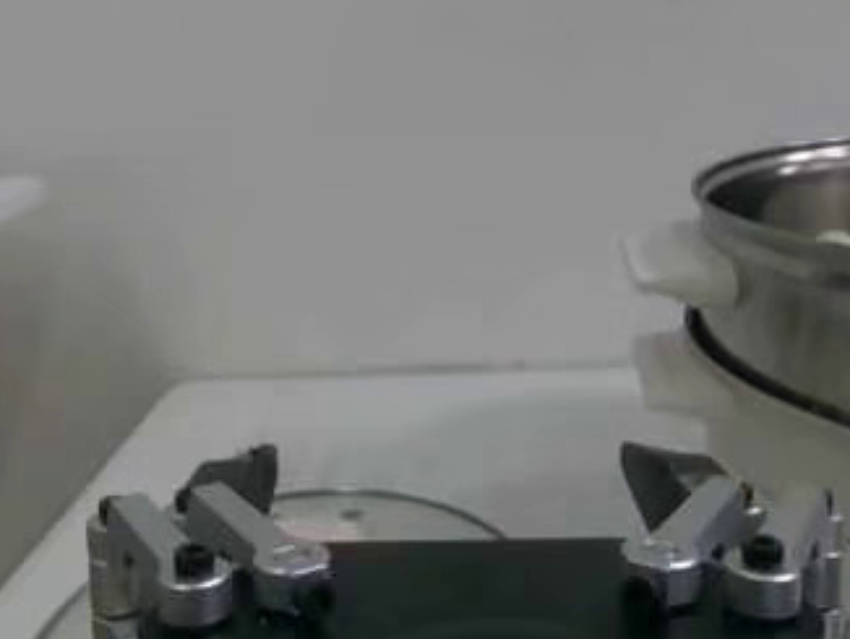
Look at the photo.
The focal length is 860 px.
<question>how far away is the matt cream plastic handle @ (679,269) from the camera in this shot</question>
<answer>Roughly 39cm from the viewpoint.</answer>
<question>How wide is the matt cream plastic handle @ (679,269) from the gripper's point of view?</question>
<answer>About 4cm.</answer>
